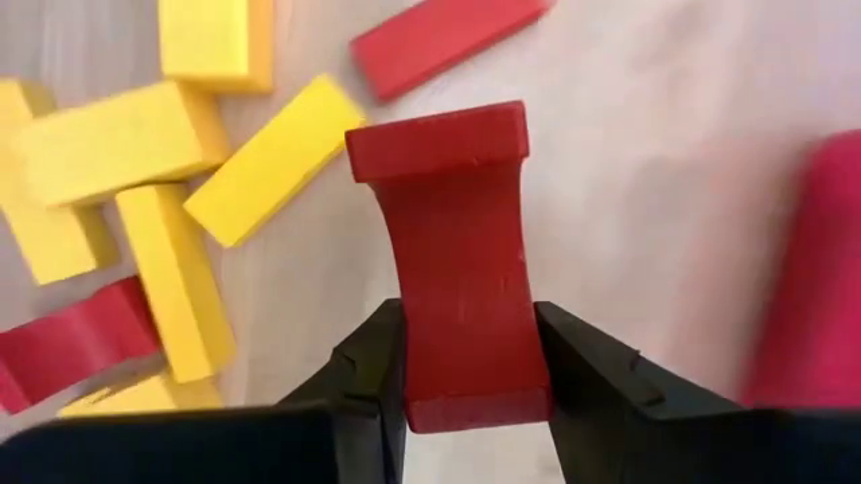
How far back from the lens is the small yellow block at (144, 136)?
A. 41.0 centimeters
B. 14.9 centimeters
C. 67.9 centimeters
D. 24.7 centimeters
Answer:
B.
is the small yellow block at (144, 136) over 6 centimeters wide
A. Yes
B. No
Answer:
B.
